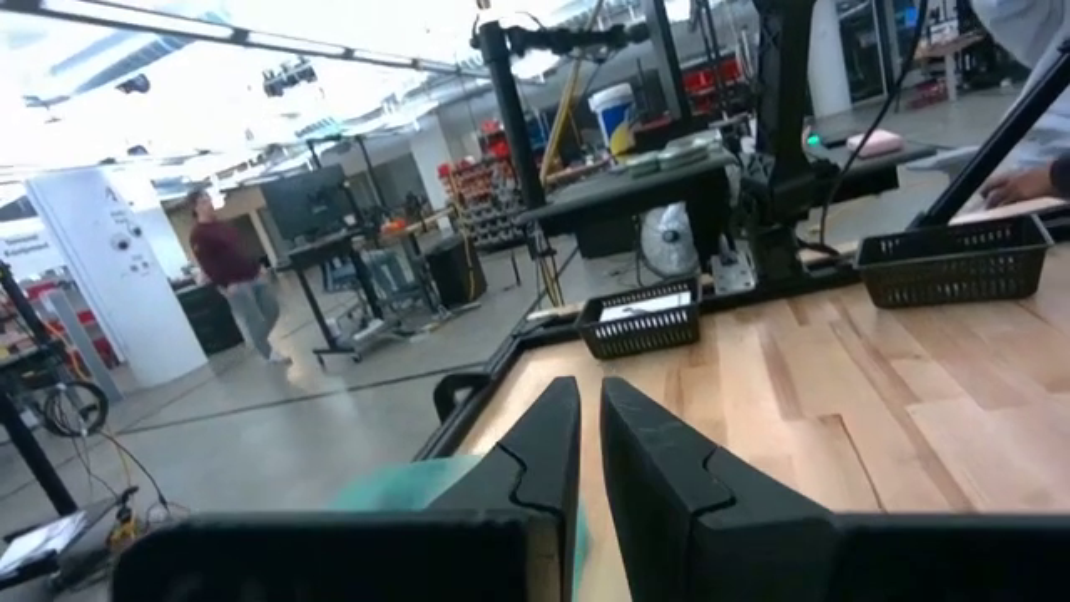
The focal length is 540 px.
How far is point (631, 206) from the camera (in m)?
1.08
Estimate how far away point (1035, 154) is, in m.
1.11
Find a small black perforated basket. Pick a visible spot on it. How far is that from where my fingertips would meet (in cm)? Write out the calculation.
Where the fingertips would meet: at (590, 400), depth ≈ 11.0 cm
Small black perforated basket: at (662, 328), depth ≈ 62.7 cm
Forward = object depth - fingertip depth = 62.7 - 11.0 = 51.7 cm
Right of the fingertips ≈ 13.2 cm
Down from the fingertips ≈ 0.7 cm
Distance = √(forward² + right² + down²) = √(51.7² + 13.2² + 0.7²) = 53.4 cm
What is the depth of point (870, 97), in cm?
419.8
